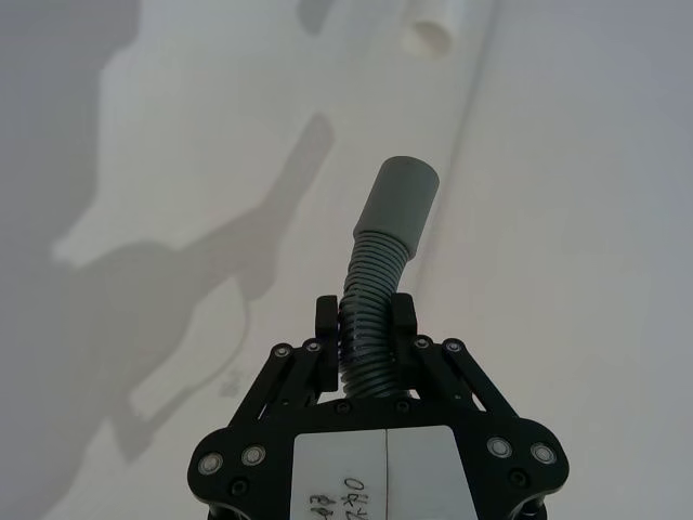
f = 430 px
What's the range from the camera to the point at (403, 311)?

It's roughly 6.2in from the lens.

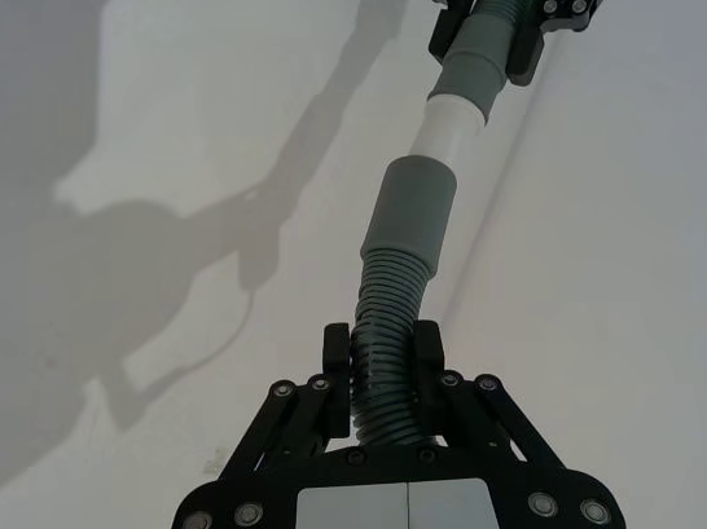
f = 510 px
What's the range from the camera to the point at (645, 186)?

It's roughly 18.4in from the lens.

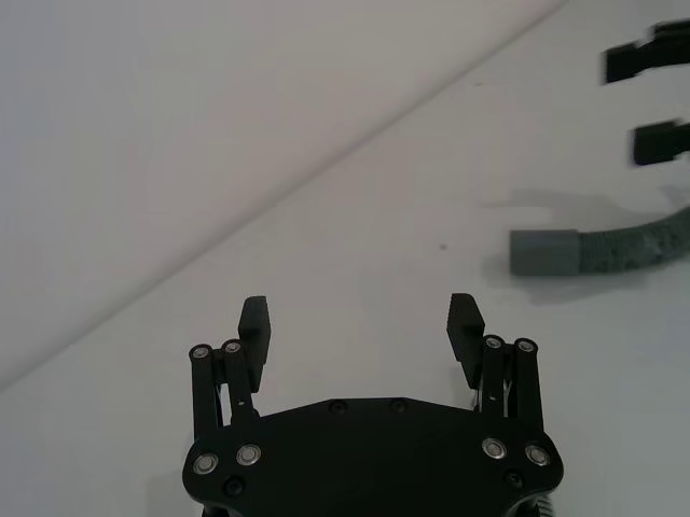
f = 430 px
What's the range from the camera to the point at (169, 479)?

It's roughly 7.5in from the lens.

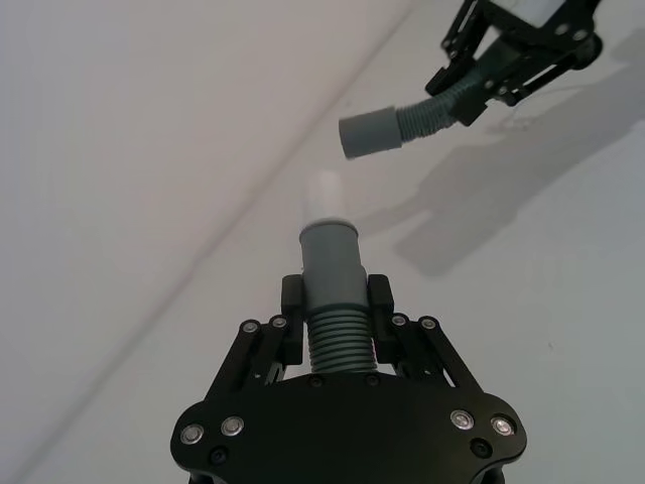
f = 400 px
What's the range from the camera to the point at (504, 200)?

It's roughly 10.9in from the lens.

